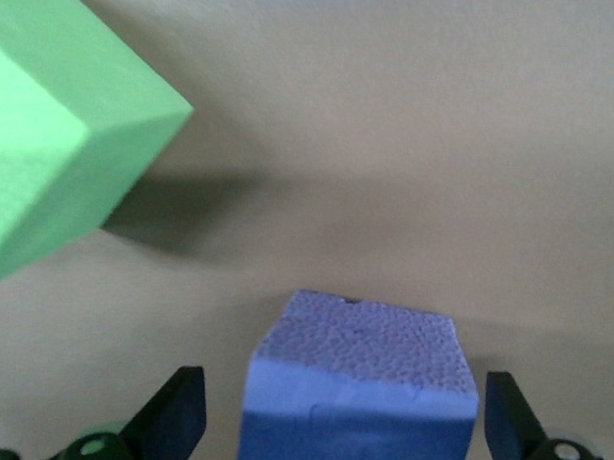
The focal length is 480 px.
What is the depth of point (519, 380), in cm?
18.4
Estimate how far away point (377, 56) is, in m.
0.153
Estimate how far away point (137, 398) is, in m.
0.193
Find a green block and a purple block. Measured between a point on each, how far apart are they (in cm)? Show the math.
Green block: at (78, 116), depth ≈ 10.3 cm
Purple block: at (363, 401), depth ≈ 12.0 cm
Offset across the image ≈ 9.2 cm
Depth offset = 12.0 - 10.3 = 1.7 cm
Distance = sqrt(offset across the image^2 + depth offset^2) = sqrt(9.2^2 + 1.7^2) = 9.4 cm
